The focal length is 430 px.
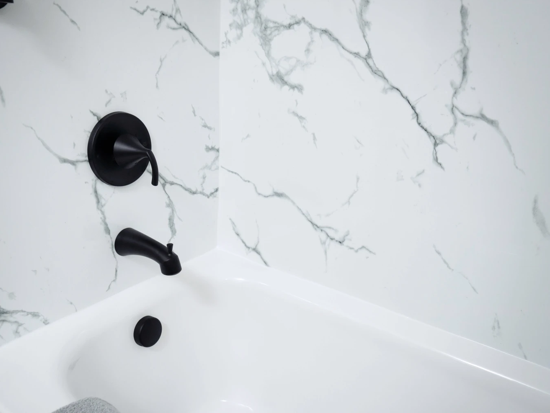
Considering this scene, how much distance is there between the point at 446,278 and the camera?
852mm

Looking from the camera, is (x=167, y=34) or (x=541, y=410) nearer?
(x=541, y=410)

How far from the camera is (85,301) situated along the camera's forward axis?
2.83ft

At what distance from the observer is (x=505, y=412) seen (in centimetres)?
77

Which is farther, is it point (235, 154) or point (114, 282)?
point (235, 154)

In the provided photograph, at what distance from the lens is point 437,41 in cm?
77

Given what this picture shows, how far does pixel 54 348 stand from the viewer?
0.75 meters

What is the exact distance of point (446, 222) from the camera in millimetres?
831

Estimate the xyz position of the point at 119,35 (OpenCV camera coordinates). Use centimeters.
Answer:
(-30, -33, 82)

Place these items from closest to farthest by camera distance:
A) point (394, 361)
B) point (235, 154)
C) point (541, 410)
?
point (541, 410)
point (394, 361)
point (235, 154)

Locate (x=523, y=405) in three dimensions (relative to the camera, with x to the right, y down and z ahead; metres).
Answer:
(0.43, 0.34, 0.76)

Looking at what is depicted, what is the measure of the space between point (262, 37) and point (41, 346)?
77 cm

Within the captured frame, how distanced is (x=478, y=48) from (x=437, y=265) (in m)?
0.39

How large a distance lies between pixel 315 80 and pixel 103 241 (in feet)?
1.80

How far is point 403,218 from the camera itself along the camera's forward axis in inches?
34.4

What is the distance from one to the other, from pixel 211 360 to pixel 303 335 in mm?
261

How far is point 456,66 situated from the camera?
76 centimetres

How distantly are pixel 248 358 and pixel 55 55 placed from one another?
800 millimetres

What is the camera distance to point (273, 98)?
3.23 ft

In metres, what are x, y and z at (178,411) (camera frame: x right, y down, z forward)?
(-0.23, 0.49, 1.01)

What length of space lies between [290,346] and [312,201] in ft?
1.14

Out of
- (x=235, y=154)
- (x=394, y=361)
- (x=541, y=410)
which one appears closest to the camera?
(x=541, y=410)

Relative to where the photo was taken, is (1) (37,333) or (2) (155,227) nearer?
(1) (37,333)
